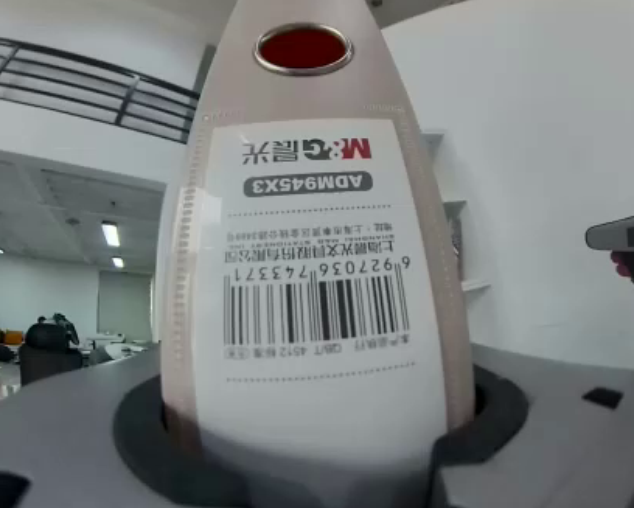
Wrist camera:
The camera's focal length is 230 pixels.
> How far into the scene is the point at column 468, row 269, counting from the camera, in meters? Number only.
0.805
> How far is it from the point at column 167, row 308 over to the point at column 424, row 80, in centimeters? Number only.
158.6
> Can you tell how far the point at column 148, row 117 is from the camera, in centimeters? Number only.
184.5
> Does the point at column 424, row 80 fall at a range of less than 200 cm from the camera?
yes
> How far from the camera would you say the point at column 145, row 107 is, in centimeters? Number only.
181.4
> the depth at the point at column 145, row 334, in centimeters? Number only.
462.0
